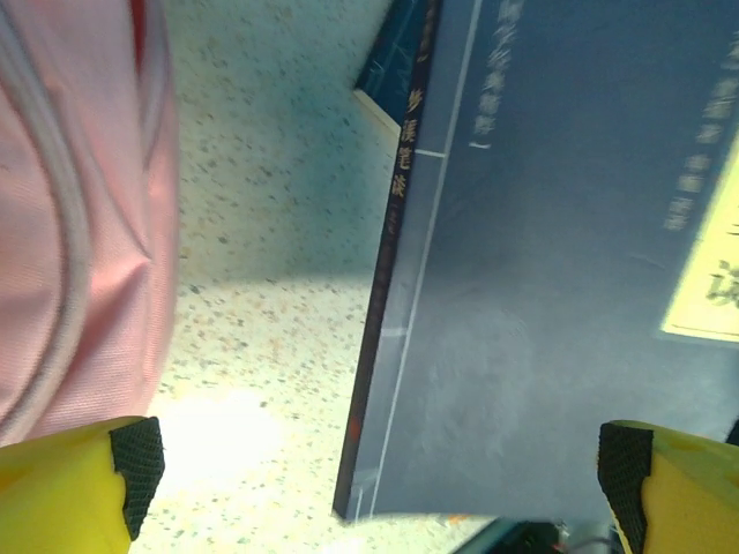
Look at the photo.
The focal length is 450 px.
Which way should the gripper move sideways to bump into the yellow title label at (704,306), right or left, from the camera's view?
right
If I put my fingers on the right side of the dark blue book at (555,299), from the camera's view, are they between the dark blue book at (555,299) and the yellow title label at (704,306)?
yes
